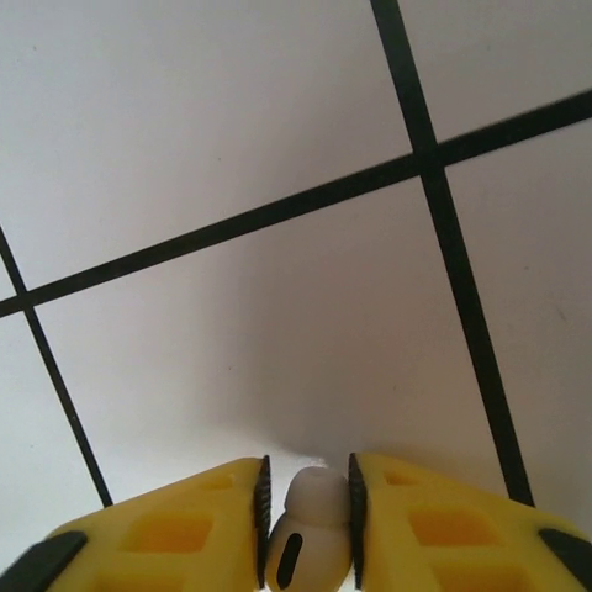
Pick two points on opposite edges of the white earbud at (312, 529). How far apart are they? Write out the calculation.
Real span ≈ 1.4 cm
Opposite edges: (274, 529), (348, 529)
Span in the image = 348 − 274 = 74 px
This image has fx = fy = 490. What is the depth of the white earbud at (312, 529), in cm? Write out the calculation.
Distance from the camera = focal length × real span / span in the image = 490 × 1.4 / 74 = 9.3 cm
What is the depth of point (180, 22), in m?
0.088
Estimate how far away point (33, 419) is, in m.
0.129
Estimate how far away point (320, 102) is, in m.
0.083
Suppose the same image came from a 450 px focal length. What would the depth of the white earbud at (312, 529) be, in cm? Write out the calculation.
Distance from the camera = focal length × real span / span in the image = 450 × 1.4 / 74 = 8.5 cm
